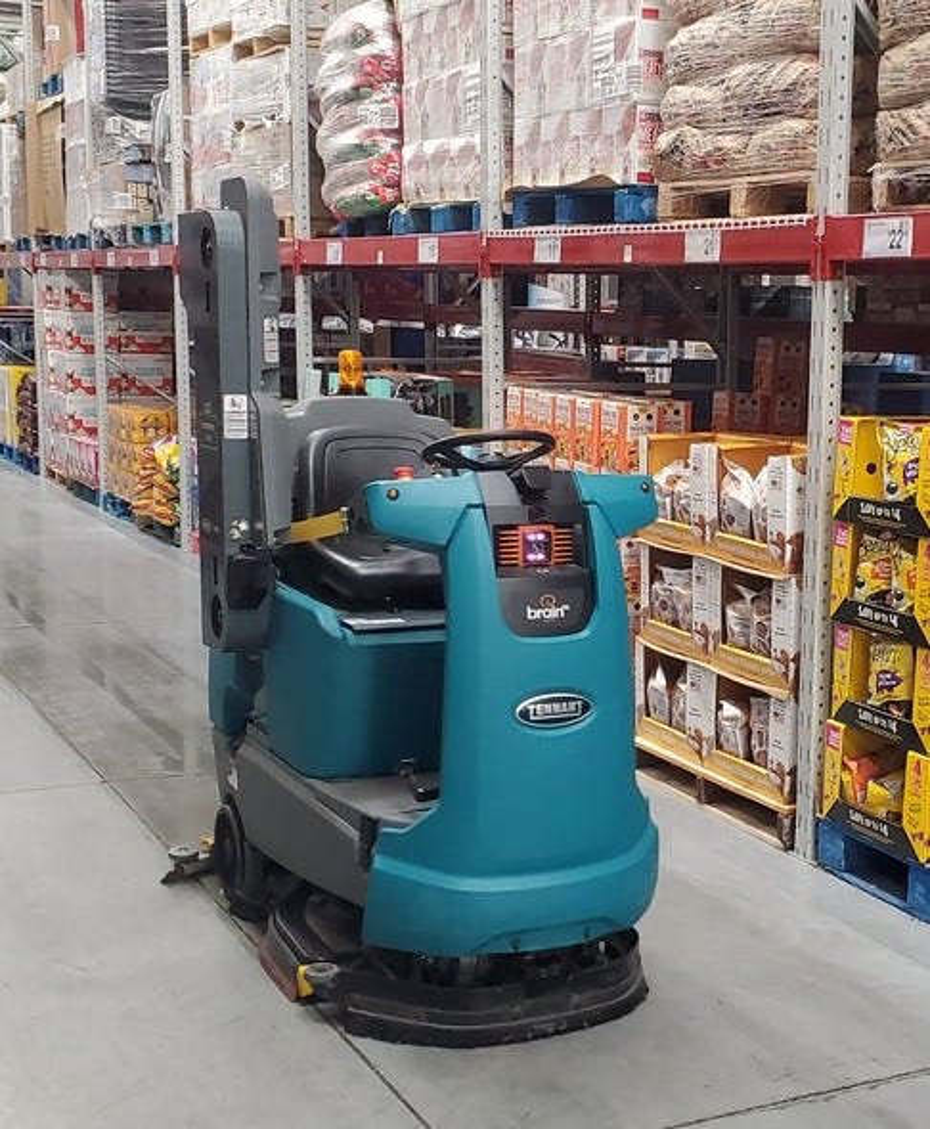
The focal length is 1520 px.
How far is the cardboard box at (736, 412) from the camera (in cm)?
580.1
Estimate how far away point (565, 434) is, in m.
5.879
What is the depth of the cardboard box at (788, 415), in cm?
573.2
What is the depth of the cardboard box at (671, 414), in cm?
560.9
